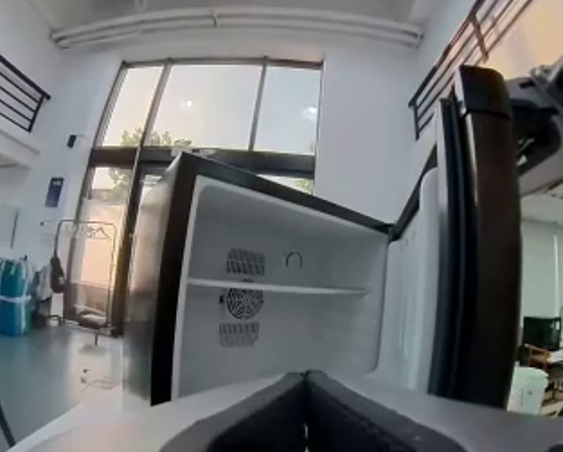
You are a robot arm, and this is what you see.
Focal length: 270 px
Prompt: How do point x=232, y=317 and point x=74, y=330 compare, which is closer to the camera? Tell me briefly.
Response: Point x=232, y=317 is in front.

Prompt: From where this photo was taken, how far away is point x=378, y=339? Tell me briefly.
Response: Looks like 0.50 m.

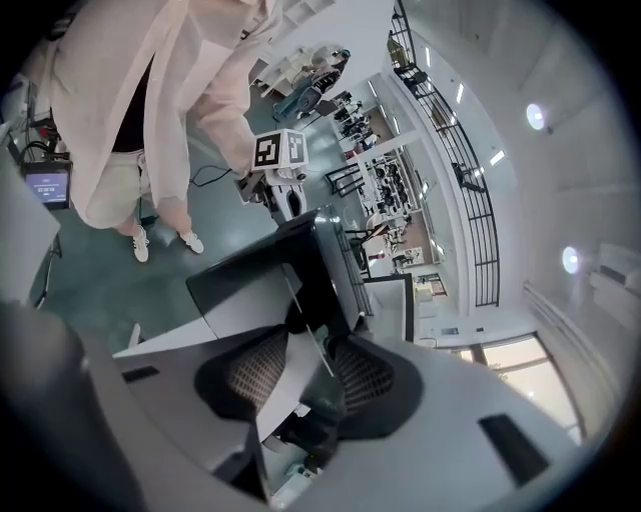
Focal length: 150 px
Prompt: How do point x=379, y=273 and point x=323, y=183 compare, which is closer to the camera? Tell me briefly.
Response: Point x=379, y=273 is in front.

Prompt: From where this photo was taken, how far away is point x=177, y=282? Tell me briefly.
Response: Looks like 0.80 m.

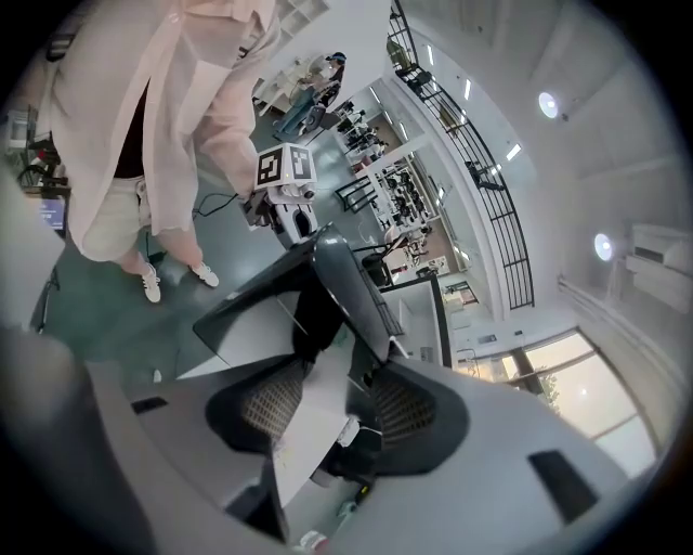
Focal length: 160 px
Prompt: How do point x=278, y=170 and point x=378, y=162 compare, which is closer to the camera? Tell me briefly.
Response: Point x=278, y=170 is in front.

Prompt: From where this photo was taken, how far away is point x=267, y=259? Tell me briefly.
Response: Looks like 1.42 m.

